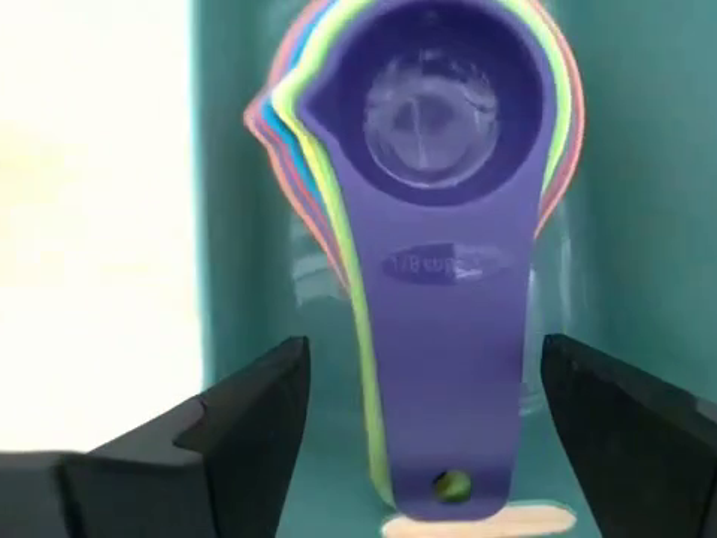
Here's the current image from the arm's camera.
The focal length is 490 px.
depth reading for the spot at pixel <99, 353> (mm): 181
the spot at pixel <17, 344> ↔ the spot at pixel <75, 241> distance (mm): 43
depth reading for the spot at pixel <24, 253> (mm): 183
